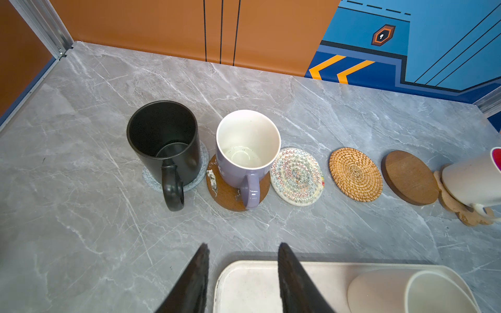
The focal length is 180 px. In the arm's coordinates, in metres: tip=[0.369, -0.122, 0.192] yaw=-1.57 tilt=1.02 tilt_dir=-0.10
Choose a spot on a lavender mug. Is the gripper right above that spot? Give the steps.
Lavender mug: pixel (248, 135)
Going straight down, the gripper lands at: (221, 263)
Gap right in the image ≈ 0.030 m
Gap up in the image ≈ 0.167 m
Image right, in the arm's axes = (cos(yaw), sin(yaw)) = (cos(-1.57), sin(-1.57)) = (0.001, -1.000)
Image up, in the arm's axes = (-sin(yaw), cos(yaw)) = (1.000, 0.001)
Move = gap right · image right + gap up · image up = 0.030 · (0.001, -1.000) + 0.167 · (1.000, 0.001) = (0.167, -0.030) m
Target = tip + move = (0.369, -0.122) + (0.167, -0.030) = (0.536, -0.152) m
Distance to move = √(0.167² + (-0.030)²) = 0.170 m
Lined up (within 0.02 m)? 0.170 ≥ 0.02, so no
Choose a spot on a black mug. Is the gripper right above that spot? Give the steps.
Black mug: pixel (162, 127)
Going straight down, the gripper lands at: (221, 263)
Gap right in the image ≈ -0.101 m
Gap up in the image ≈ 0.165 m
Image right, in the arm's axes = (cos(yaw), sin(yaw)) = (cos(-1.57), sin(-1.57)) = (0.001, -1.000)
Image up, in the arm's axes = (-sin(yaw), cos(yaw)) = (1.000, 0.001)
Move = gap right · image right + gap up · image up = -0.101 · (0.001, -1.000) + 0.165 · (1.000, 0.001) = (0.165, 0.101) m
Target = tip + move = (0.369, -0.122) + (0.165, 0.101) = (0.534, -0.021) m
Distance to move = √(0.165² + 0.101²) = 0.193 m
Lined up (within 0.02 m)? 0.193 ≥ 0.02, so no
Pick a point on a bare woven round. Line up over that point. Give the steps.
Bare woven round: pixel (355, 173)
Going straight down, the gripper lands at: (221, 263)
Gap right in the image ≈ 0.253 m
Gap up in the image ≈ 0.140 m
Image right, in the arm's axes = (cos(yaw), sin(yaw)) = (cos(-1.57), sin(-1.57)) = (0.001, -1.000)
Image up, in the arm's axes = (-sin(yaw), cos(yaw)) = (1.000, 0.001)
Move = gap right · image right + gap up · image up = 0.253 · (0.001, -1.000) + 0.140 · (1.000, 0.001) = (0.140, -0.253) m
Target = tip + move = (0.369, -0.122) + (0.140, -0.253) = (0.509, -0.375) m
Distance to move = √(0.140² + (-0.253)²) = 0.289 m
Lined up to begin with (within 0.02 m)? 0.289 ≥ 0.02, so no
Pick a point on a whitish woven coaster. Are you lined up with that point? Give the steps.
Whitish woven coaster: pixel (298, 183)
Going straight down, the gripper lands at: (221, 263)
Gap right in the image ≈ 0.129 m
Gap up in the image ≈ 0.114 m
Image right, in the arm's axes = (cos(yaw), sin(yaw)) = (cos(-1.57), sin(-1.57)) = (0.001, -1.000)
Image up, in the arm's axes = (-sin(yaw), cos(yaw)) = (1.000, 0.001)
Move = gap right · image right + gap up · image up = 0.129 · (0.001, -1.000) + 0.114 · (1.000, 0.001) = (0.114, -0.129) m
Target = tip + move = (0.369, -0.122) + (0.114, -0.129) = (0.483, -0.251) m
Distance to move = √(0.114² + (-0.129)²) = 0.172 m
Lined up (within 0.02 m)? 0.172 ≥ 0.02, so no
